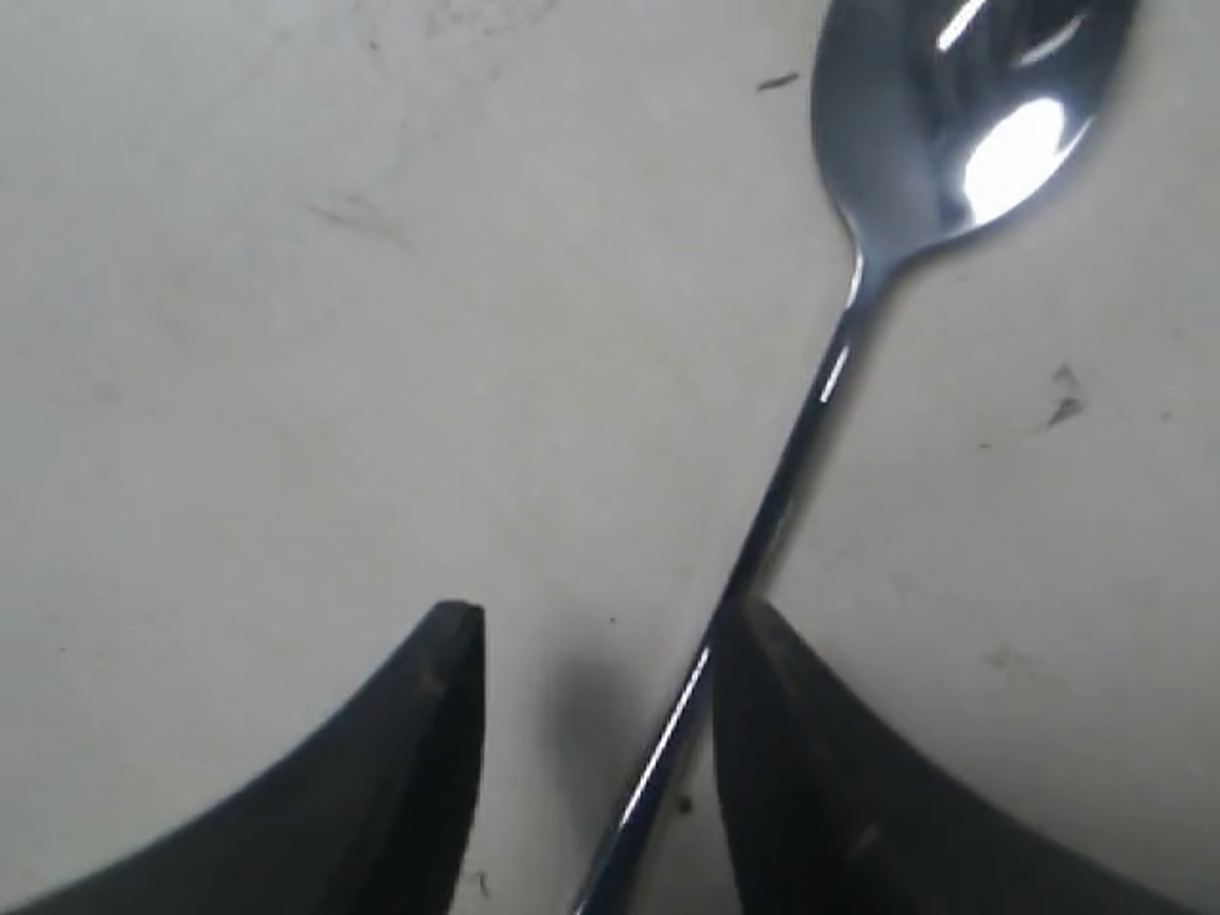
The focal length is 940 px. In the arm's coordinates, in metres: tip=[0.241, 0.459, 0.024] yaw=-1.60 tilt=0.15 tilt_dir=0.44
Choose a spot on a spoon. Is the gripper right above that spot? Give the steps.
Spoon: pixel (954, 134)
Going straight down, the gripper lands at: (608, 628)
Offset right in the picture ≈ 0.042 m
Offset up in the picture ≈ 0.067 m
Picture right, in the arm's axes = (cos(yaw), sin(yaw)) = (cos(-1.60), sin(-1.60)) = (-0.029, -1.000)
Picture up, in the arm's axes = (-sin(yaw), cos(yaw)) = (1.000, -0.029)
Move = offset right × picture right + offset up × picture up = 0.042 × (-0.029, -1.000) + 0.067 × (1.000, -0.029) = (0.066, -0.044) m
Target = tip + move = (0.241, 0.459) + (0.066, -0.044) = (0.307, 0.415) m
Distance to move = √(0.066² + (-0.044)²) = 0.079 m
Lined up (within 0.02 m)? 0.079 ≥ 0.02, so no
